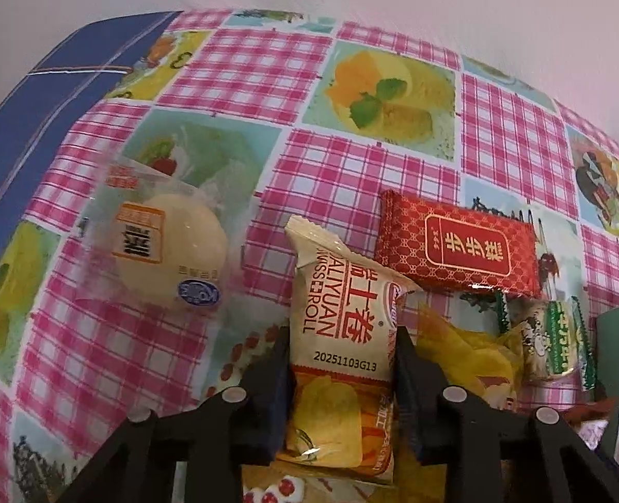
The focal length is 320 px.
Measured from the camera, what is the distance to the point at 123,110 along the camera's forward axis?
8.63 inches

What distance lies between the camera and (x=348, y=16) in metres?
0.268

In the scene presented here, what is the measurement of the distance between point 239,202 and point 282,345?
108 millimetres

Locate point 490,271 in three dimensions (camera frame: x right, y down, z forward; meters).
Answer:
(0.105, 0.012, 0.163)

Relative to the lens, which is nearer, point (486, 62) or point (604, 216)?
point (604, 216)

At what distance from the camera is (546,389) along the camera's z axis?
14.3 cm

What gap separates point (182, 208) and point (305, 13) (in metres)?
0.286

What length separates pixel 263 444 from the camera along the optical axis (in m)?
0.066

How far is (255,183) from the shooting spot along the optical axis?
0.629ft

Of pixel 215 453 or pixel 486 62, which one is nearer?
pixel 215 453

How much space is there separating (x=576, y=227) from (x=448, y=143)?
0.133 m

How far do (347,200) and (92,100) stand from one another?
0.869ft

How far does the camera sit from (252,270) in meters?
0.169

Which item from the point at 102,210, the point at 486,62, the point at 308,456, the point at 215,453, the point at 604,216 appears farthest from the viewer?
the point at 486,62

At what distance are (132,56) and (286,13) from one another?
17.4 cm

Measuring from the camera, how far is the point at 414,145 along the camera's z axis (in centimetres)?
21.0

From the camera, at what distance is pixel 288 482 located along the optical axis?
0.406 ft

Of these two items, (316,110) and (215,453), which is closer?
(215,453)

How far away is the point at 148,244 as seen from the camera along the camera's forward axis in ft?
0.416

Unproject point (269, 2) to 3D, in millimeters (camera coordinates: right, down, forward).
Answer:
(-53, -279, 274)

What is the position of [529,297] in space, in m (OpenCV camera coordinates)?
(0.126, 0.027, 0.150)

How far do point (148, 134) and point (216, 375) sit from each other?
17.9 cm

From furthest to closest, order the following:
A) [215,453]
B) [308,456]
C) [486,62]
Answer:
[486,62]
[308,456]
[215,453]
